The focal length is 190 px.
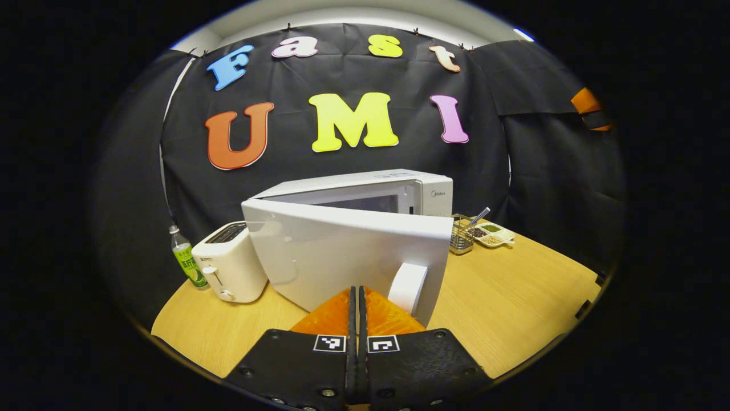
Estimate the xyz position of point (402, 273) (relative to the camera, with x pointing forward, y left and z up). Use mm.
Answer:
(126, -30, -55)

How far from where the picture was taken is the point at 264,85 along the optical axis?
1.621 ft

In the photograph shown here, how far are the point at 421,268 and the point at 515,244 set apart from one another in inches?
20.33

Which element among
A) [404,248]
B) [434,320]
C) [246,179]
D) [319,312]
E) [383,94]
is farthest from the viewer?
[383,94]

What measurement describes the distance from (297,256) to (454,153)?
79.4 centimetres

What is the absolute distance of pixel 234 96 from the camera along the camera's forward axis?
1.515 feet

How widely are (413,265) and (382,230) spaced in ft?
0.128

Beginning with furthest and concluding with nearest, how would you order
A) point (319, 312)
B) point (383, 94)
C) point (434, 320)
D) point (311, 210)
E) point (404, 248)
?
point (383, 94) → point (434, 320) → point (311, 210) → point (404, 248) → point (319, 312)

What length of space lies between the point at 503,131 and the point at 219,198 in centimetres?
138.5

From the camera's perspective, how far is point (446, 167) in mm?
727

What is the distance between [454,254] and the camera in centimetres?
42.6

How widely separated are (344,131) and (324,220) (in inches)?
22.90

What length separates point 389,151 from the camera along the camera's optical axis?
68.2cm

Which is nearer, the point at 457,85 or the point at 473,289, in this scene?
the point at 473,289

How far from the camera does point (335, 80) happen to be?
1.873ft

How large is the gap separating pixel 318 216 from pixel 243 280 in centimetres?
26.8

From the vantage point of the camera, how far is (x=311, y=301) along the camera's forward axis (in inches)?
9.27

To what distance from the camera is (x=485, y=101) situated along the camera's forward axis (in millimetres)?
639

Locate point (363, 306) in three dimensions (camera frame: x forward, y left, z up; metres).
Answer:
(0.107, 0.000, -0.075)

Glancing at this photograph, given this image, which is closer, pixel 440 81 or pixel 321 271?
pixel 321 271

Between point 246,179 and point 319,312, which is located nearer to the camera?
point 319,312

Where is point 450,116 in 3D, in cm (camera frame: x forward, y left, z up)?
(68.0, -40.7, 48.4)

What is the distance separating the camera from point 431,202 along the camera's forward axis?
12.51 inches
